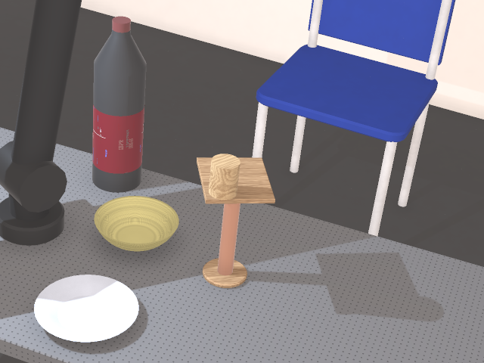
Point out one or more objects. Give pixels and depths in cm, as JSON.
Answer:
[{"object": "plate", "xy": [86, 308], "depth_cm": 146.0}, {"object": "cylinder", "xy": [224, 176], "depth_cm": 139.1}]

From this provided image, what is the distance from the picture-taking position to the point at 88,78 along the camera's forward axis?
370.8 centimetres

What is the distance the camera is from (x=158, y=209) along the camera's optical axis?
5.427ft

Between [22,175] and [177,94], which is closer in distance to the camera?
[22,175]

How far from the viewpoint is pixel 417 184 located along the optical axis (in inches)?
129.34

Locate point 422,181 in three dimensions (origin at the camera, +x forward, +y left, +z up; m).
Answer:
(3.305, -0.610, -0.001)

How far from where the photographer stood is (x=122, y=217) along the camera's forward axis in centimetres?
165.0

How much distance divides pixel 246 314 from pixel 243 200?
0.188 metres

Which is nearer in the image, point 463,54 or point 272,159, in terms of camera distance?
point 272,159

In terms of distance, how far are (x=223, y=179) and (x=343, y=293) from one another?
30.6cm

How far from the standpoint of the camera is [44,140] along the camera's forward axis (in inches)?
59.63

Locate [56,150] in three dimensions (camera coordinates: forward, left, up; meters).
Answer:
(1.834, 0.348, 0.059)

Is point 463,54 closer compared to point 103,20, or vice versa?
point 463,54

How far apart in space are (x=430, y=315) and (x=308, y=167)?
71.06 inches

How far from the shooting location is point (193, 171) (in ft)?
10.580

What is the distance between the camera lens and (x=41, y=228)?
5.146 feet

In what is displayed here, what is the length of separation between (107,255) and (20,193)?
17.3 centimetres

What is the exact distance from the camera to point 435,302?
1.558m
